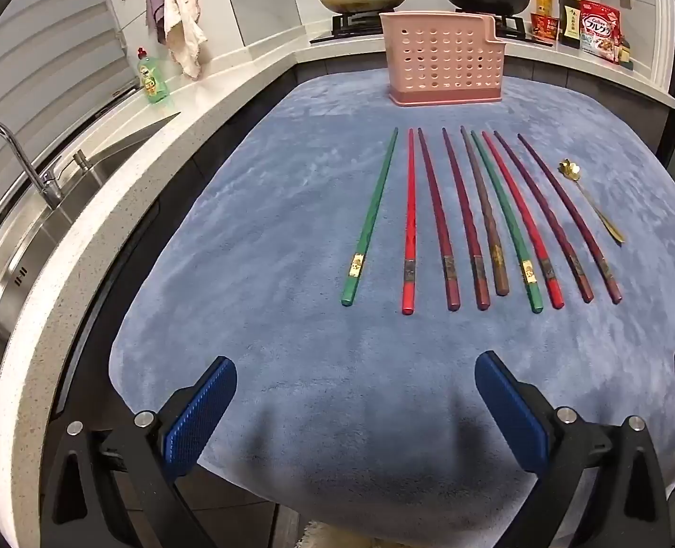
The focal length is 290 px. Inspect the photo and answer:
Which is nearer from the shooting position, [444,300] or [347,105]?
[444,300]

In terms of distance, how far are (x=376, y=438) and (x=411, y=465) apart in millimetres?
25

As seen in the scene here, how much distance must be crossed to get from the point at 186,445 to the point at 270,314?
13.1cm

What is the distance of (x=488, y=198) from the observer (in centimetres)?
22.5

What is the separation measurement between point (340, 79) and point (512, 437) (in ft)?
2.072

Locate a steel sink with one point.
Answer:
[44,247]

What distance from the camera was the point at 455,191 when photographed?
0.236 meters

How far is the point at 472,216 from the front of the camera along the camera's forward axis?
21.6cm

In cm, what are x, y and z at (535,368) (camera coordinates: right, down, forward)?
(11.8, 5.7, 13.8)

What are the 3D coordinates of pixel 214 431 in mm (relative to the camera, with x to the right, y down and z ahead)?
(-79, 100, 155)

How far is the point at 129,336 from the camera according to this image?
21.3 centimetres

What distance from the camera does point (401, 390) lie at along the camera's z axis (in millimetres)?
152

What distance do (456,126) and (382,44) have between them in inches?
19.26

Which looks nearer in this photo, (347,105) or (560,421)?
(560,421)

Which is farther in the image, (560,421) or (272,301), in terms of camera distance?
(272,301)

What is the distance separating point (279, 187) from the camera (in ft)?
0.946

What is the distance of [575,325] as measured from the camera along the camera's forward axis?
0.475 feet

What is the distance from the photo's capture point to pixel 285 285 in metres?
0.211
